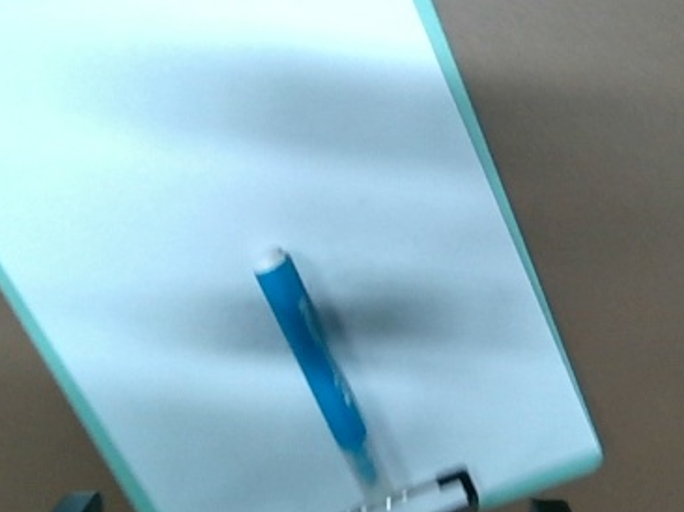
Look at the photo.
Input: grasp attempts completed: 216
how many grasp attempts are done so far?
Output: 216 grasp attempts have been completed.
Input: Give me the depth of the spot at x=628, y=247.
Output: Approx. 314 millimetres.
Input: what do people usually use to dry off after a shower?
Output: A towel
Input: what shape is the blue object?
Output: It's long, thin and roughly cylindrical.
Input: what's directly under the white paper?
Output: The white paper is on top of a teal clipboard.
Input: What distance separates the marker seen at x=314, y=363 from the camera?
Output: Approx. 321 millimetres.
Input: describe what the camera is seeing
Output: A slightly blurry view of a blue marker lying on white paper on a teal-edged clipboard, which rests on a brown surface.
